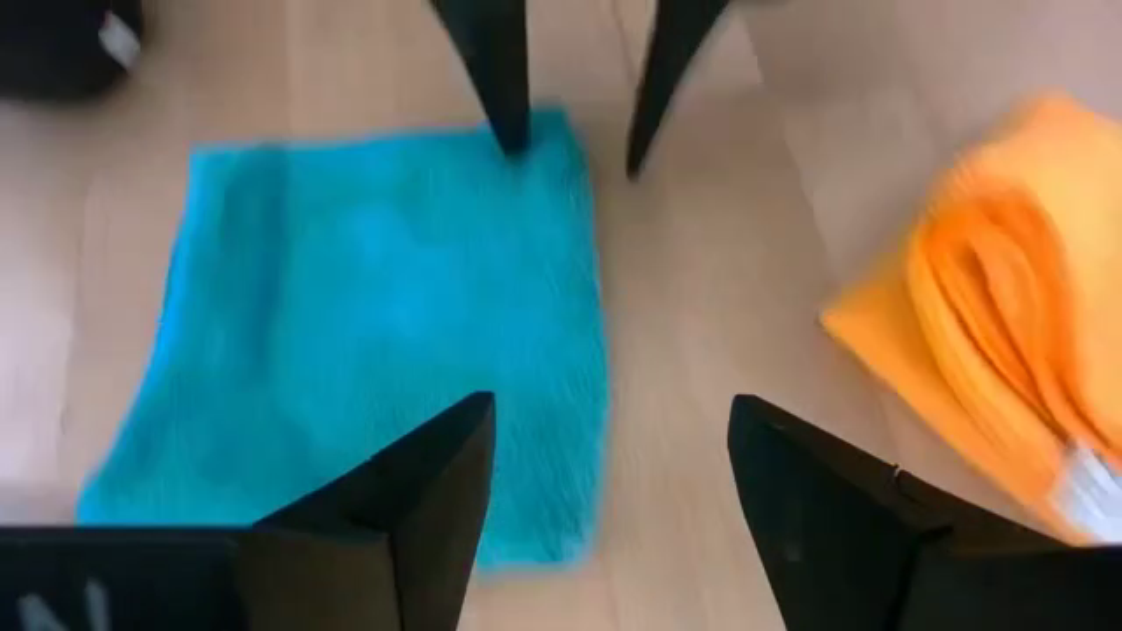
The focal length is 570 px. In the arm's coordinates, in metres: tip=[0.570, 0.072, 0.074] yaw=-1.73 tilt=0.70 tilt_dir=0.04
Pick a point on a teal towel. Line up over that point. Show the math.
Teal towel: at (383, 288)
Spot straight below the gripper: (637, 458)
Error right in the image ~ -0.084 m
Error up in the image ~ 0.058 m
Image right, in the arm's axes = (cos(yaw), sin(yaw)) = (cos(-1.73), sin(-1.73)) = (-0.159, -0.987)
Image up, in the arm's axes = (-sin(yaw), cos(yaw)) = (0.987, -0.159)
Move = error right * image right + error up * image up = -0.084 * (-0.159, -0.987) + 0.058 * (0.987, -0.159) = (0.071, 0.074) m
New position = tip + move = (0.570, 0.072) + (0.071, 0.074) = (0.641, 0.146) m
Length of the move = sqrt(0.071**2 + 0.074**2) = 0.103 m
Lined up already (within 0.02 m)? 0.103 >= 0.02, so no
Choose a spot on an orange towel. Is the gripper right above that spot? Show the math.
Orange towel: at (979, 323)
Spot straight below the gripper: (637, 458)
Error right in the image ~ 0.091 m
Error up in the image ~ 0.030 m
Image right, in the arm's axes = (cos(yaw), sin(yaw)) = (cos(-1.73), sin(-1.73)) = (-0.159, -0.987)
Image up, in the arm's axes = (-sin(yaw), cos(yaw)) = (0.987, -0.159)
Move = error right * image right + error up * image up = 0.091 * (-0.159, -0.987) + 0.030 * (0.987, -0.159) = (0.015, -0.095) m
New position = tip + move = (0.570, 0.072) + (0.015, -0.095) = (0.585, -0.023) m
Length of the move = sqrt(0.015**2 + (-0.095)**2) = 0.096 m
Lined up (within 0.02 m)? 0.096 >= 0.02, so no
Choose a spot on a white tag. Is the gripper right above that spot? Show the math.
White tag: at (118, 37)
Spot straight below the gripper: (637, 458)
Error right in the image ~ -0.212 m
Error up in the image ~ 0.177 m
Image right, in the arm's axes = (cos(yaw), sin(yaw)) = (cos(-1.73), sin(-1.73)) = (-0.159, -0.987)
Image up, in the arm's axes = (-sin(yaw), cos(yaw)) = (0.987, -0.159)
Move = error right * image right + error up * image up = -0.212 * (-0.159, -0.987) + 0.177 * (0.987, -0.159) = (0.208, 0.181) m
New position = tip + move = (0.570, 0.072) + (0.208, 0.181) = (0.778, 0.253) m
Length of the move = sqrt(0.208**2 + 0.181**2) = 0.276 m
Lined up (within 0.02 m)? 0.276 >= 0.02, so no
